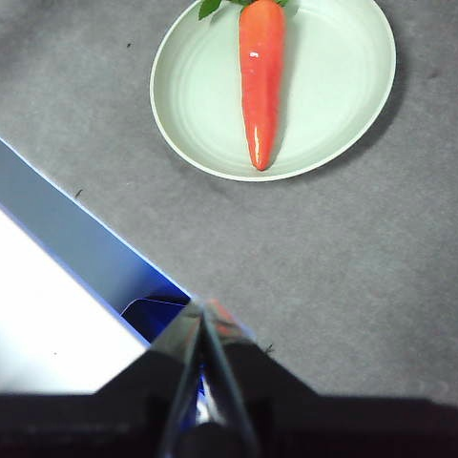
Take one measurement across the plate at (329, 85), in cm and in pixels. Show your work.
True size ≈ 19.3 cm
Edges: (150, 91), (390, 91)
Size in pixels = 390 - 150 = 240 px
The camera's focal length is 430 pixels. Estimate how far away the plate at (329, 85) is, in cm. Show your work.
Depth = focal length · true size / size in pixels = 430 · 19.3 / 240 = 34.6 cm
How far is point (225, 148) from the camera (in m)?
0.363
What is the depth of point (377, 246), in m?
0.315
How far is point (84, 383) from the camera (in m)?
0.346
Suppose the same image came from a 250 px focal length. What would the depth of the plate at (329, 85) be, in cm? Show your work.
Depth = focal length · true size / size in pixels = 250 · 19.3 / 240 = 20.1 cm
